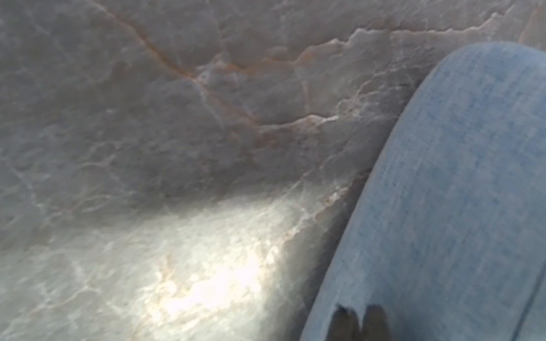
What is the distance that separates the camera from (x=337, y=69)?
0.112m

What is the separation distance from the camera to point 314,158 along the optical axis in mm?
120

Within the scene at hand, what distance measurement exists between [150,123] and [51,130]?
0.022m

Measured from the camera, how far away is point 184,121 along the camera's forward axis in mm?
110

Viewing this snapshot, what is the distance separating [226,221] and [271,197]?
0.048 ft

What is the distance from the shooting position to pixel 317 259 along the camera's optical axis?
13.3 centimetres

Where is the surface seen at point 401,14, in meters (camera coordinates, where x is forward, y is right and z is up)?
(0.108, 0.039, 0.044)

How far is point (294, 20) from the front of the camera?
105 millimetres

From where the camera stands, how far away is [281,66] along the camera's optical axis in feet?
0.357

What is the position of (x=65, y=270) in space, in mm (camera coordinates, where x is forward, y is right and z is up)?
(120, -53, -24)

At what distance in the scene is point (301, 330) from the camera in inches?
5.59

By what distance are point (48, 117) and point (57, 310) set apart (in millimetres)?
51

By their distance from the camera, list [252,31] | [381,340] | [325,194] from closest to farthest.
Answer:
1. [381,340]
2. [252,31]
3. [325,194]

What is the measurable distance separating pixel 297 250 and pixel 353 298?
2.8 cm

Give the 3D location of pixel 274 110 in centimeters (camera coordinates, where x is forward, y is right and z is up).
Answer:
(11.3, 0.1, 1.7)

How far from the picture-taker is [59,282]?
0.398 feet

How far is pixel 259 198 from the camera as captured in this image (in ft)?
0.400

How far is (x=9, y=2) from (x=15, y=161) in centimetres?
3.5

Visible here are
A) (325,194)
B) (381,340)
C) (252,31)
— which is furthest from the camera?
(325,194)

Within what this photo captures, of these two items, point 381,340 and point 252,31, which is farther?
point 252,31

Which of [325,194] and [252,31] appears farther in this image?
[325,194]

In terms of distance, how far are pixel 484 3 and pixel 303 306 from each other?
0.113m

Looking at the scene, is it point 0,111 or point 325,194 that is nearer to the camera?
point 0,111
